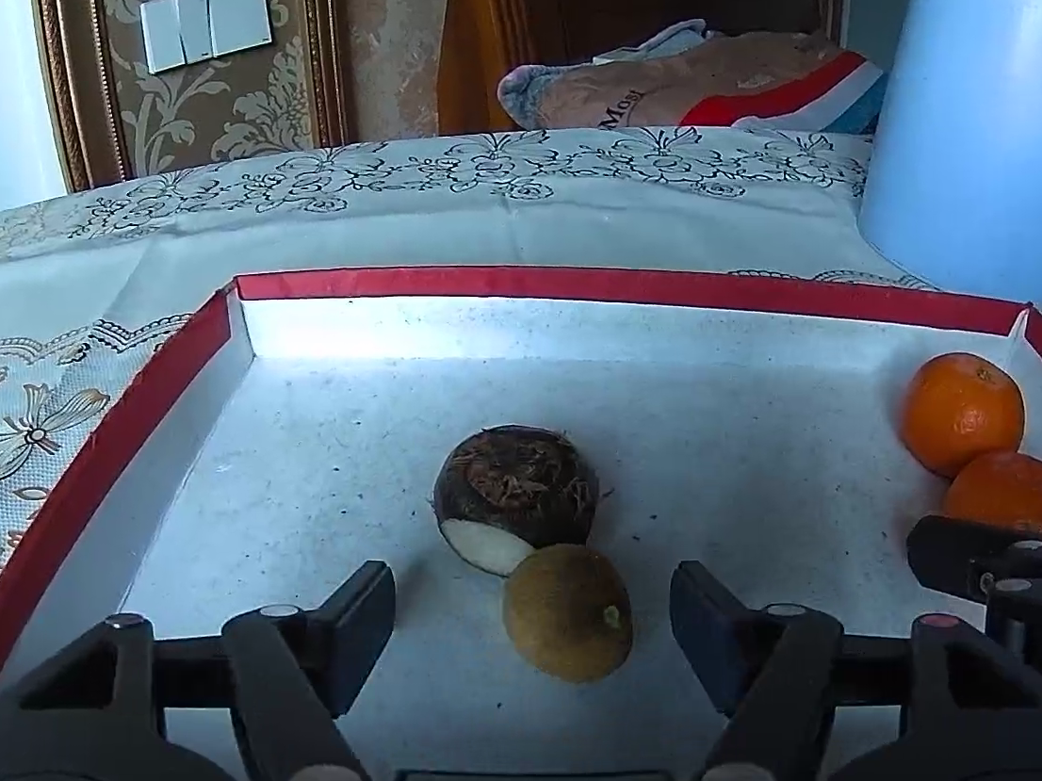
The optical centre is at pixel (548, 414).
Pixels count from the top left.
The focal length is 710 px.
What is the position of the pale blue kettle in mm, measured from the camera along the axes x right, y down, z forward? [235, -143, 264]
